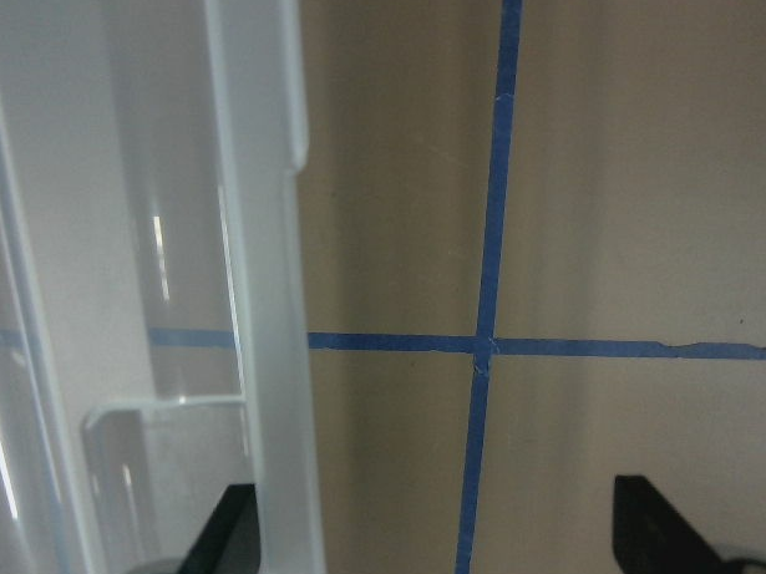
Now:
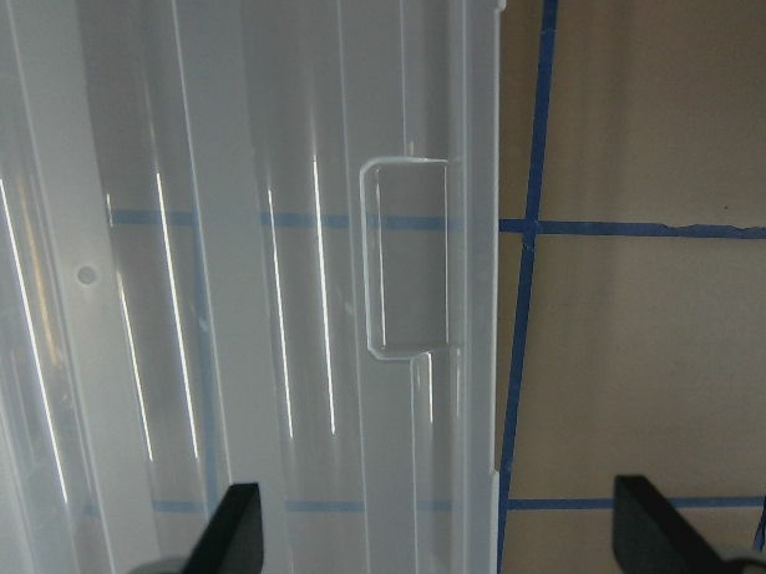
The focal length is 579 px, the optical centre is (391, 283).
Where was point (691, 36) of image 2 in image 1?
[698, 104]
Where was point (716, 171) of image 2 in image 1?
[729, 276]
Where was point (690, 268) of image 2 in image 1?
[693, 396]
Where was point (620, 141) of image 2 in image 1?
[602, 239]
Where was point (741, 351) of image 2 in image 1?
[757, 495]
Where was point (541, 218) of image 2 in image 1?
[497, 335]
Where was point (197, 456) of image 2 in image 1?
out of view
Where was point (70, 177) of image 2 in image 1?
out of view
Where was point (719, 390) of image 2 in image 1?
[728, 541]
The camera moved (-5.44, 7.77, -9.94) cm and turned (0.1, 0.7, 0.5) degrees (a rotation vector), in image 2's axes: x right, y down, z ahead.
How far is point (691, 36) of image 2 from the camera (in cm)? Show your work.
In image 1: (698, 104)
Lens distortion: small
With the camera's turn undone = (698, 104) rotated by (-0.1, -0.7, -0.5) degrees = (687, 104)
Shift in y = 104 − 36 = 68 px
Pixels from centre = 104 − 283 = -179 px
Depth = (focal length × move down − pixels from centre × move ahead) / shift = (579 × 7.77 − (-179) × (-9.94)) / 68 = (4498.83 − 1779.26) / 68 = 2719.57 / 68 = 40.0 cm
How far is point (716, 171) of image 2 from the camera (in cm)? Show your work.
In image 1: (729, 276)
Lens distortion: small
With the camera's turn undone = (729, 276) rotated by (-0.1, -0.7, -0.5) degrees = (720, 274)
Shift in y = 274 − 171 = 103 px
Pixels from centre = 274 − 283 = -9 px
Depth = (focal length × move down − pixels from centre × move ahead) / shift = (579 × 7.77 − (-9) × (-9.94)) / 103 = (4498.83 − 89.46) / 103 = 4409.37 / 103 = 42.8 cm
